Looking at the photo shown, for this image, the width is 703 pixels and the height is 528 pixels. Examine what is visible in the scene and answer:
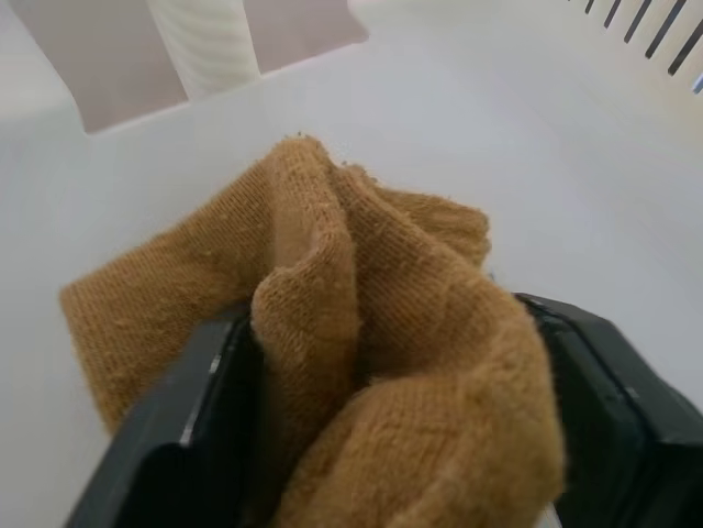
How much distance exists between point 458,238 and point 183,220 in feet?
0.20

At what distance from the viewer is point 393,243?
3.12 inches

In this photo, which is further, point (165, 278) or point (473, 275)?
point (165, 278)

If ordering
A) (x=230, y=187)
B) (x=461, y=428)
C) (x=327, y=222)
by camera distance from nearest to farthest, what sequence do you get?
(x=461, y=428), (x=327, y=222), (x=230, y=187)

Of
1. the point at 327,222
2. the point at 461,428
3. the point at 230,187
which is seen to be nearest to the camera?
the point at 461,428

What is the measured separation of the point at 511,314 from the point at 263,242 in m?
0.06

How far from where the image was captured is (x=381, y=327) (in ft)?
0.26

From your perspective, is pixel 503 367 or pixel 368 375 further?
pixel 368 375

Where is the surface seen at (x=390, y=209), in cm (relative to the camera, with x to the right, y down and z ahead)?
(0.9, -1.1, 8.3)

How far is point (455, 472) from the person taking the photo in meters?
0.05

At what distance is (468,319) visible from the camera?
67 mm

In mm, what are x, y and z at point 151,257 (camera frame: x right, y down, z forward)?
(-43, -1, 97)

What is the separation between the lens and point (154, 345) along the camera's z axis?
3.35 inches

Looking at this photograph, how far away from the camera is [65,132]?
0.15 m

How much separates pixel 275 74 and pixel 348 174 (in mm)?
97

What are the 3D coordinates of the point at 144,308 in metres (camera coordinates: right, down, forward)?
(-0.041, 0.009, 0.089)

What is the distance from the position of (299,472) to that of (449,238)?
0.171ft

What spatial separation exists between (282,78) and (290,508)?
0.15 meters

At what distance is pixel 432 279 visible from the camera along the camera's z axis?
0.241 ft

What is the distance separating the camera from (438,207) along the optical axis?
0.09 m

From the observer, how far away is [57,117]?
0.15m

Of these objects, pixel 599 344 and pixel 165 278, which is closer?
pixel 599 344
